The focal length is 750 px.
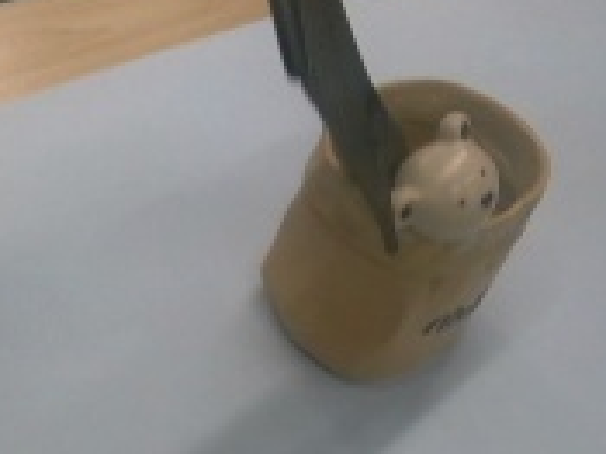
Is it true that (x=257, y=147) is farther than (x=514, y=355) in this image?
Yes

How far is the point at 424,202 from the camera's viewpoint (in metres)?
0.199

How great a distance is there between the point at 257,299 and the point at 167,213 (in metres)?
0.054

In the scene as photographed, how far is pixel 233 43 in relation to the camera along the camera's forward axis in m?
0.394

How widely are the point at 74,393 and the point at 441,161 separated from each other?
0.459 feet

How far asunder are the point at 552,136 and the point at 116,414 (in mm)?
266

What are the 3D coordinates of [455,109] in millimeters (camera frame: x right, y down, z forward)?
(53, -41, 270)

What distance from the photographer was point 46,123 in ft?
1.072

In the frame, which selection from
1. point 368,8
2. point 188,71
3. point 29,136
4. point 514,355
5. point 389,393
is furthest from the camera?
point 368,8

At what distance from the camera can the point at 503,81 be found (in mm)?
421

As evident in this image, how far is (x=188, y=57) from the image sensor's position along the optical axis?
0.379 meters

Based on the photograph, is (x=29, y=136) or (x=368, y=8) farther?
(x=368, y=8)

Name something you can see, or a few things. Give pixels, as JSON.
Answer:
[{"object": "small tan cup", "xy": [403, 268]}]

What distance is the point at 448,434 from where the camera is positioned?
10.38 inches

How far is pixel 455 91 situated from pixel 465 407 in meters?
0.112

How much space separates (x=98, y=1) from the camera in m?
0.432

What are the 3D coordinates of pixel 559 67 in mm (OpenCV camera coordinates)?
(144, -90, 440)

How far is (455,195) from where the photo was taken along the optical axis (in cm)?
19.8
